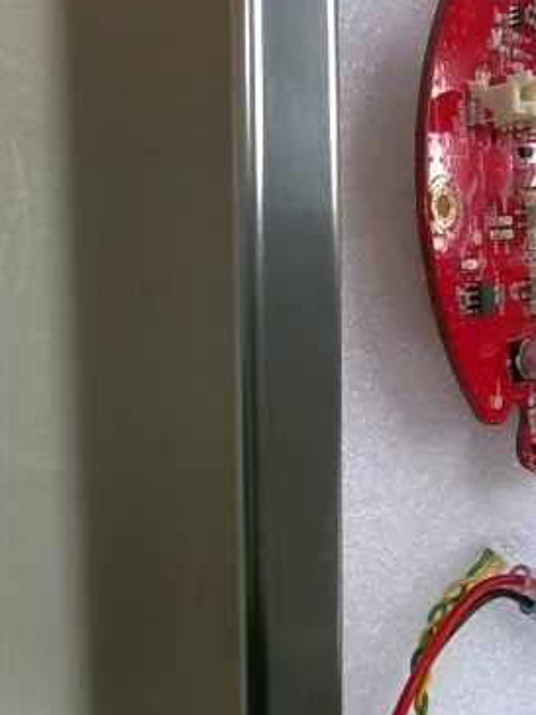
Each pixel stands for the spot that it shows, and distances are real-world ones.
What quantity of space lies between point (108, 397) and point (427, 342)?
0.06 m

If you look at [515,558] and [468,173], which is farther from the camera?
[515,558]

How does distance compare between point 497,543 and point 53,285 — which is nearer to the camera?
point 53,285

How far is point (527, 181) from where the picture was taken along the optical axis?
12.5 cm

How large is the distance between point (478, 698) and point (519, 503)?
0.04 m

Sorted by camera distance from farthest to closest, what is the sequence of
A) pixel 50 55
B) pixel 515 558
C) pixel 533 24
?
pixel 515 558 > pixel 533 24 > pixel 50 55

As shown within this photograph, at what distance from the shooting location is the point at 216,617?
0.389 feet

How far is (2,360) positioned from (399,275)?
0.07 meters

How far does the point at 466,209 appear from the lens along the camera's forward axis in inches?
4.59

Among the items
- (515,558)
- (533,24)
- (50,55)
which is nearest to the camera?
(50,55)

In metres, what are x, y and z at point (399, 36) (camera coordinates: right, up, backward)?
(0.023, 0.055, -0.138)

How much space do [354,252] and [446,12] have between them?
38 mm

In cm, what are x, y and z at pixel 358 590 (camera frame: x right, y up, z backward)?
(1.5, -3.9, -12.6)

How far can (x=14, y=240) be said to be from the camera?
0.339ft

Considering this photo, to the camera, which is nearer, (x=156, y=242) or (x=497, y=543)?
(x=156, y=242)

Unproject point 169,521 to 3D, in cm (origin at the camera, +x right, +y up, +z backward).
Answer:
(-1.5, -2.5, -11.5)

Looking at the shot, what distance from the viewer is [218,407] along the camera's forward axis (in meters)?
0.12

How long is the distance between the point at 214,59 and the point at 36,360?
5.1 cm

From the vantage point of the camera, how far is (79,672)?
0.11 m

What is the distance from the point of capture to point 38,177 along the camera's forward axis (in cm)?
10.5

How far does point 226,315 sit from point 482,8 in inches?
2.39

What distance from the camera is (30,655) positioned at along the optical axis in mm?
105

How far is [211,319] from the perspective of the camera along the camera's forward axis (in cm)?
11.7
